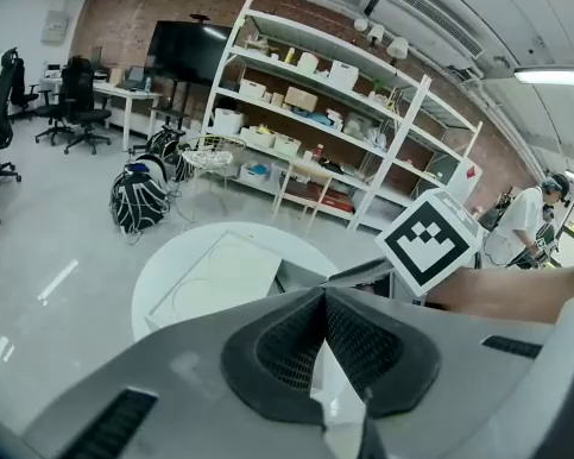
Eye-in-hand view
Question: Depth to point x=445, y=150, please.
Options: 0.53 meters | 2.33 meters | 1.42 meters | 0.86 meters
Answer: 1.42 meters

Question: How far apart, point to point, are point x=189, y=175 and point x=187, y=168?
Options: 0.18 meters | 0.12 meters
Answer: 0.12 meters

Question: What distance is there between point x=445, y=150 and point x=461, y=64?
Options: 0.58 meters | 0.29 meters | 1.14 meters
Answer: 1.14 meters

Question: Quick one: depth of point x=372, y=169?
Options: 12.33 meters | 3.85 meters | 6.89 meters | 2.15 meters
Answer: 2.15 meters

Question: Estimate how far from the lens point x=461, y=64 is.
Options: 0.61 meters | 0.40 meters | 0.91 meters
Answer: 0.91 meters

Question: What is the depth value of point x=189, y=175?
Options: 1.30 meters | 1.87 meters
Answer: 1.87 meters

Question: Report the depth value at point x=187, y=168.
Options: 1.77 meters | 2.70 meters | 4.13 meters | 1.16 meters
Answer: 1.77 meters

